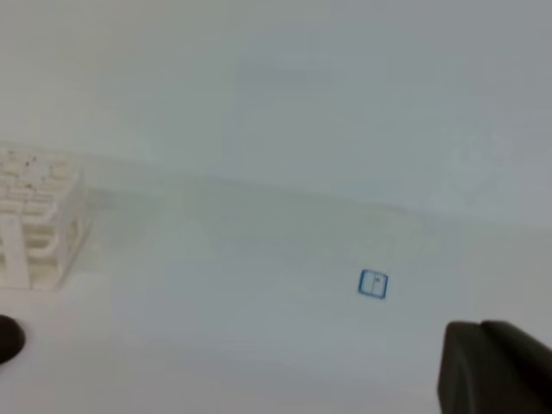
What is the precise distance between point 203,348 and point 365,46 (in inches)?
13.04

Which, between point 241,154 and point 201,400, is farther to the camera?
point 241,154

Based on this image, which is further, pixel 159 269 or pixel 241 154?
pixel 241 154

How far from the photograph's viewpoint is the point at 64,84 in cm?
56.1

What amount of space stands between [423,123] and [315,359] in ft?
0.976

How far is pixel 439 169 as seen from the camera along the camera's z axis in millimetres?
589

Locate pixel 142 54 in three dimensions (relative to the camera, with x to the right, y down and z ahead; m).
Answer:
(-0.126, -0.170, 0.537)

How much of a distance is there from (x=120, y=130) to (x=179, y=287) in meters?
0.239

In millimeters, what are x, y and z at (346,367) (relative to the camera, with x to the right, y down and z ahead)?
(59, 108, 392)

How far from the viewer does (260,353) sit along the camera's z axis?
38.8cm

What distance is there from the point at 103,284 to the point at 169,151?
8.66 inches

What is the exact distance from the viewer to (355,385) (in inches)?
14.91

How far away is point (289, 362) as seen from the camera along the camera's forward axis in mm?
386

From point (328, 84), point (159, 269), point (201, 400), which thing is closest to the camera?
point (201, 400)

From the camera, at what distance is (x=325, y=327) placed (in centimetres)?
42.3

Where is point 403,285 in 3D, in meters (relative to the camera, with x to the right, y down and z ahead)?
(0.127, 0.059, 0.489)

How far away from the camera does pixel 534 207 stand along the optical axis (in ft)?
2.006

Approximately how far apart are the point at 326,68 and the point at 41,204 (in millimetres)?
309

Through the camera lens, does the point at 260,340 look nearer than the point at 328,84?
Yes

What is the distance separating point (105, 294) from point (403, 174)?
353 millimetres

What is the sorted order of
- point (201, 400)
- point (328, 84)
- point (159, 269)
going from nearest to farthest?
1. point (201, 400)
2. point (159, 269)
3. point (328, 84)

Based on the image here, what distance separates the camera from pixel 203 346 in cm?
38.4

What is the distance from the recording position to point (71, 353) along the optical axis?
0.358 metres
